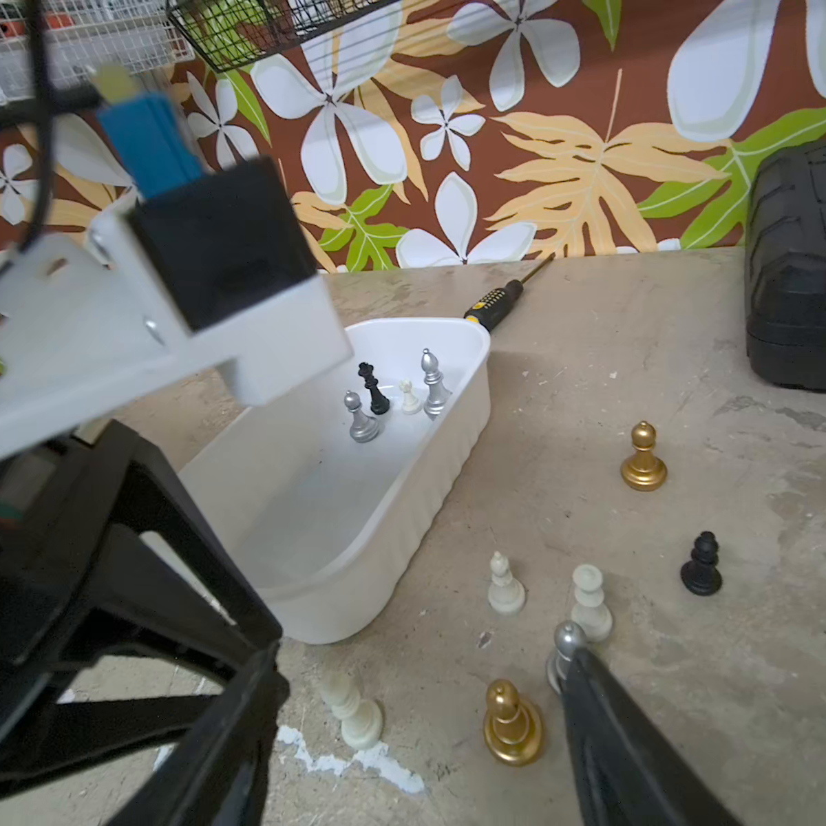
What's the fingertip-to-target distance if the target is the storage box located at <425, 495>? 18.1 cm away.
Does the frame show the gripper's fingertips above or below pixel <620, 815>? The gripper's fingertips appear above pixel <620, 815> in the frame.
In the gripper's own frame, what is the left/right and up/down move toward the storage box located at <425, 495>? You'd move 0.2 cm right and 7.7 cm down.
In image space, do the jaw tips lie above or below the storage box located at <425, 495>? In the image, the jaw tips are below the storage box located at <425, 495>.
